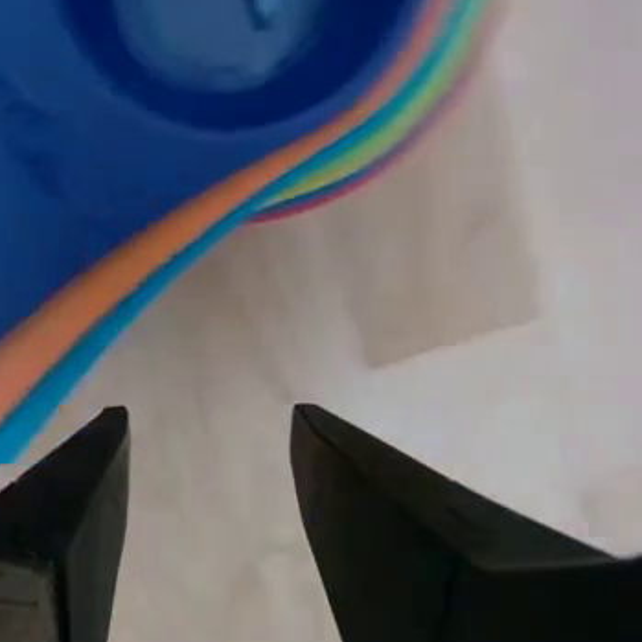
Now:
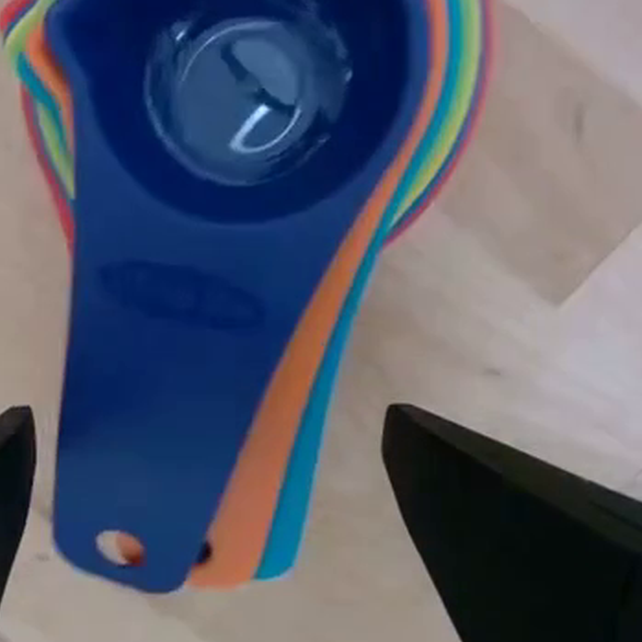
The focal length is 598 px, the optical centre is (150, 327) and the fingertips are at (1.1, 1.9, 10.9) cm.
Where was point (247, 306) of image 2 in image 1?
[92, 188]
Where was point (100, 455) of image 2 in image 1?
out of view
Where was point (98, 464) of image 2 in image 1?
out of view
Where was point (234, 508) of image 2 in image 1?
out of view
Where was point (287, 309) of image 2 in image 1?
[131, 216]
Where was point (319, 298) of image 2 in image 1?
[168, 223]
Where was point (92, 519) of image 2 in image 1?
out of view
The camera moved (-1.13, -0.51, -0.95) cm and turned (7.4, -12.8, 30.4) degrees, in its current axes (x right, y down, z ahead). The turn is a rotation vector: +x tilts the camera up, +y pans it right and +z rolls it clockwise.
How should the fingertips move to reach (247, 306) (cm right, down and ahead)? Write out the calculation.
Match in image 1: (92, 188)
Lens distortion: small
Without the rotation = (92, 188) rotated by (-7.4, 12.8, -30.4) degrees = (179, 278)
Parallax in x = 179 - 247 = -68 px
Pixels from centre = 179 - 150 = 29 px
Depth = (focal length × move right - pixels from centre × move ahead) / parallax = (598 × (-1.13) - 29 × (-0.95)) / (-68) = (-675.74 - (-27.55)) / (-68) = -648.19 / (-68) = 9.5 cm
Right of the camera = (x - centre x) × depth / focal length = (247 - 150) × 9.5 / 598 = 1.5 cm
Down from the camera = (y - centre y) × depth / focal length = (306 - 327) × 9.5 / 598 = -0.3 cm
Offset = (right, down, depth) - fingertips = (1.5, -0.3, 9.5) - (1.1, 1.9, 10.9) = (0.4, -2.2, -1.4) cm
Is that point where the fingertips would close? no
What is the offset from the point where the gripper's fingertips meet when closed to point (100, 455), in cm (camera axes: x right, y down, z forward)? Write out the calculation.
Match in image 1: out of view, so can't triangulate
Depth ≈ 11.1 cm
Right of the camera = (x - centre x) × depth / focal length = (100 - 150) × 11.1 / 598 = -0.9 cm
Down from the camera = (y - centre y) × depth / focal length = (455 - 327) × 11.1 / 598 = 2.4 cm
Offset = (right, down, depth) - fingertips = (-0.9, 2.4, 11.1) - (1.1, 1.9, 10.9) = (-2.0, 0.5, 0.2) cm
Is that point where the fingertips would close? yes
